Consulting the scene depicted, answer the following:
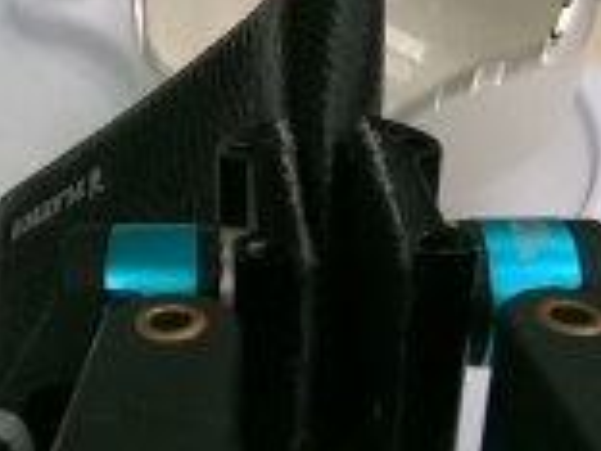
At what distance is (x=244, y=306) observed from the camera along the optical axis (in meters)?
0.089

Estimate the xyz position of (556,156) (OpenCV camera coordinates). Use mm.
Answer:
(89, -24, 299)

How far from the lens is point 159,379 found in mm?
68

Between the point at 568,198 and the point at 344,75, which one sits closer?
the point at 344,75

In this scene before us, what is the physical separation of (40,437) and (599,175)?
0.274 m

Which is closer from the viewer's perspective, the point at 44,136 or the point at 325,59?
the point at 325,59

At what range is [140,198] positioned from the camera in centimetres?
16.0

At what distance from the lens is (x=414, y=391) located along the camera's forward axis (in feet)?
0.307

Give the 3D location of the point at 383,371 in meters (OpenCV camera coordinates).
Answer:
(0.010, 0.017, 0.099)

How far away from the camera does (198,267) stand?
9.0cm

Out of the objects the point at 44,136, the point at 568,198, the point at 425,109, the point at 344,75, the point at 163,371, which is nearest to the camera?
the point at 163,371

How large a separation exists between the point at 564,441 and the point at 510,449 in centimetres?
1.4

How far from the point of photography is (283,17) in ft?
0.491

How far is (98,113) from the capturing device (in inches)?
12.61

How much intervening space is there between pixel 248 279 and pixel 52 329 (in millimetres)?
21

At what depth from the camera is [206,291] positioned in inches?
3.51

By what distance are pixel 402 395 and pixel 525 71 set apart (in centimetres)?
13.2

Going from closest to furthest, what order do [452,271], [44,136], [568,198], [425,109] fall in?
[452,271] → [425,109] → [568,198] → [44,136]

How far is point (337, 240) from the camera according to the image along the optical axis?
0.114 metres

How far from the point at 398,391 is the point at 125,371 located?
0.120 feet

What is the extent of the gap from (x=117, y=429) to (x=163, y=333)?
0.047ft

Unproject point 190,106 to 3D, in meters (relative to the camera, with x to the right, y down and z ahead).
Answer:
(-0.021, -0.023, 0.160)
